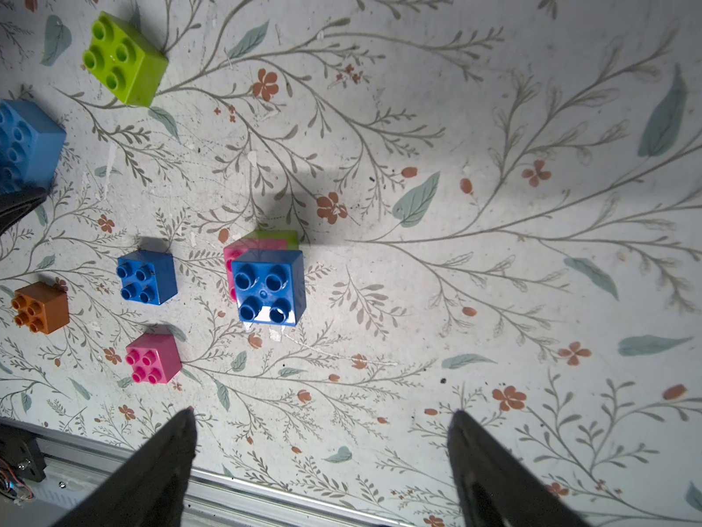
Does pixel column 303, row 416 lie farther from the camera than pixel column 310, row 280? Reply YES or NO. YES.
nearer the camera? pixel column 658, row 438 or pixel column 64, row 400 Pixel column 658, row 438.
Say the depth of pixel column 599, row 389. 19.4 cm.
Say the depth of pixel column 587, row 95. 14.7 cm.
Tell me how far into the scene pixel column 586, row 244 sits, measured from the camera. 16.9 cm.
